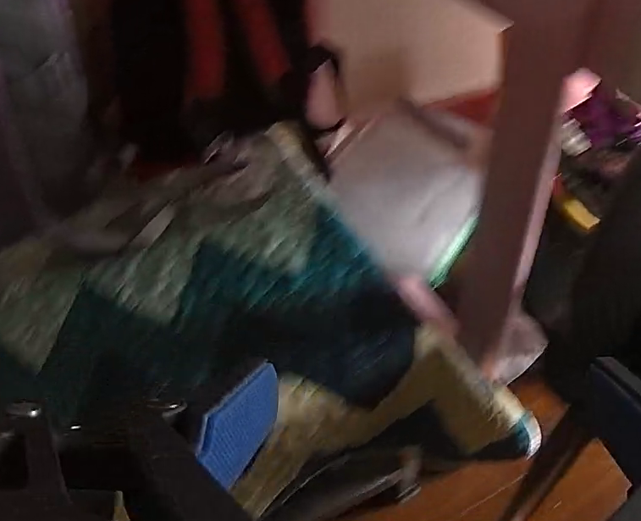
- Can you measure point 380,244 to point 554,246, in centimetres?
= 27.2
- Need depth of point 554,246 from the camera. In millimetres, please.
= 891
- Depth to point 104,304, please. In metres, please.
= 0.648
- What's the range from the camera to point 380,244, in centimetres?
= 82.7
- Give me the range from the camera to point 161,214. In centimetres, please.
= 71.5
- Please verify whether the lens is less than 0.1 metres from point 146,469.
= Yes.
